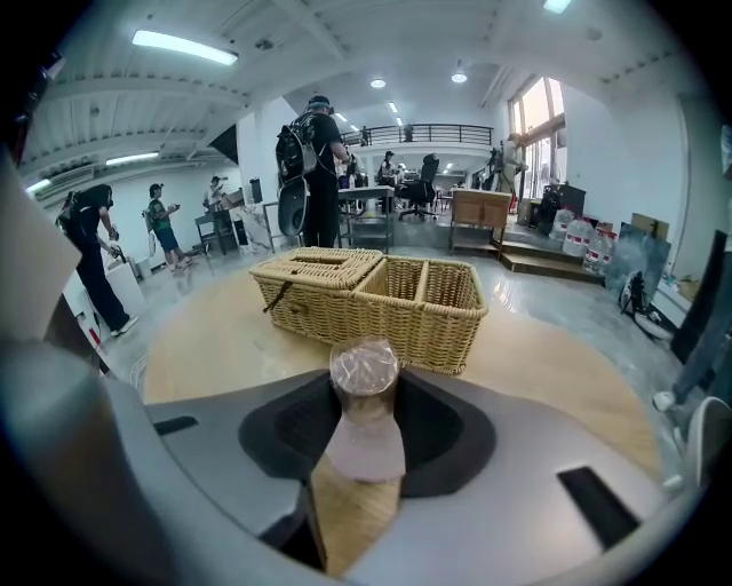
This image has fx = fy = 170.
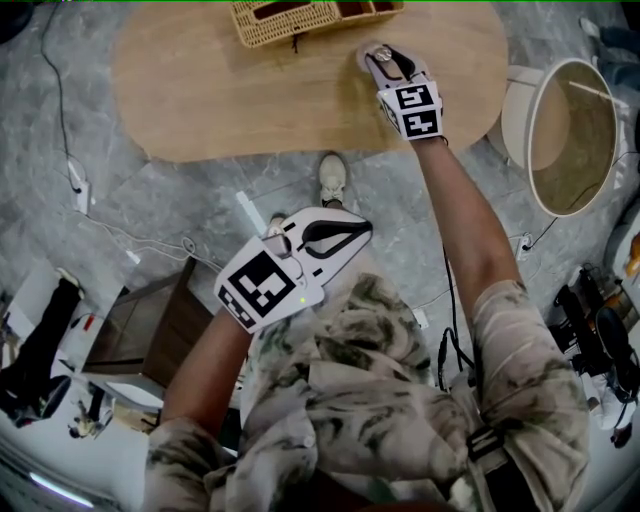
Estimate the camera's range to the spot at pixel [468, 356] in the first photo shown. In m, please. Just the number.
0.205
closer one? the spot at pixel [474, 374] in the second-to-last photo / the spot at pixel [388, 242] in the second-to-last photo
spot at pixel [474, 374] in the second-to-last photo
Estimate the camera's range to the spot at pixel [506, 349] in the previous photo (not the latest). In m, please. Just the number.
0.204
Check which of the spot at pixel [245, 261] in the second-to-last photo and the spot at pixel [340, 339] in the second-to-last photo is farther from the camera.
spot at pixel [245, 261] in the second-to-last photo
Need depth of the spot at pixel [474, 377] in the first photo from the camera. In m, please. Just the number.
0.178
